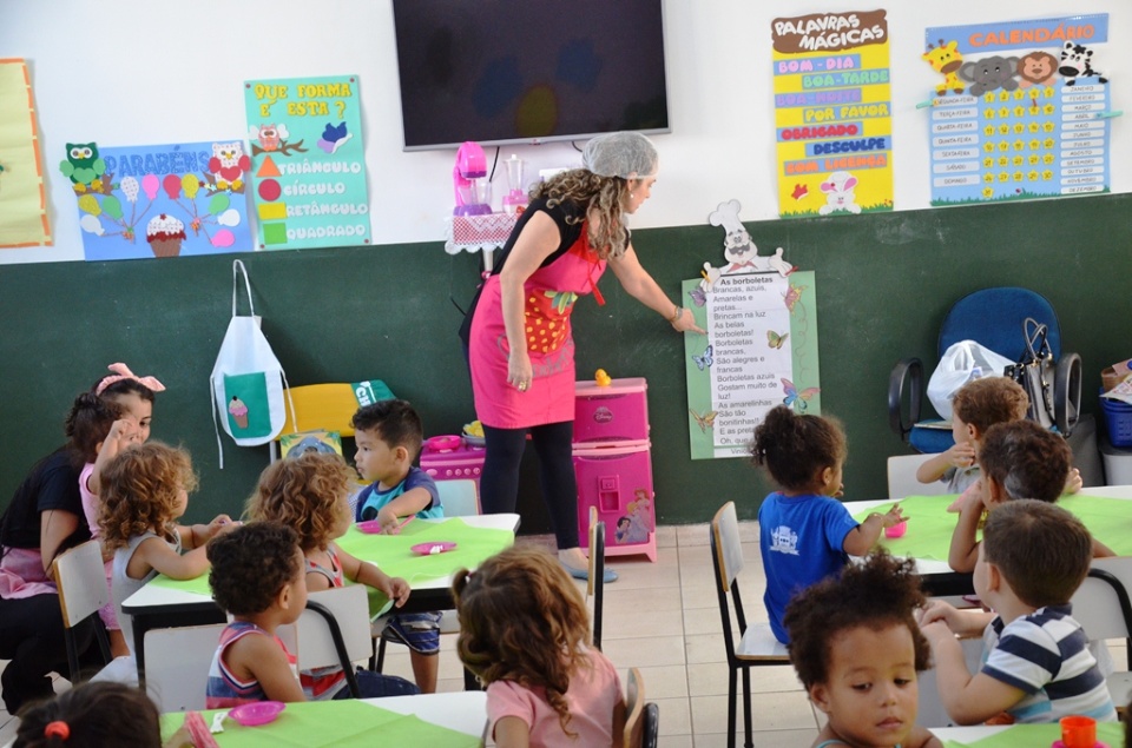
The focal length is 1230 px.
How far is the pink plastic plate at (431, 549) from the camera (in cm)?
295.7
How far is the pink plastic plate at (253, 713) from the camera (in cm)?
198.2
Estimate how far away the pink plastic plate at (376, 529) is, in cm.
328.5
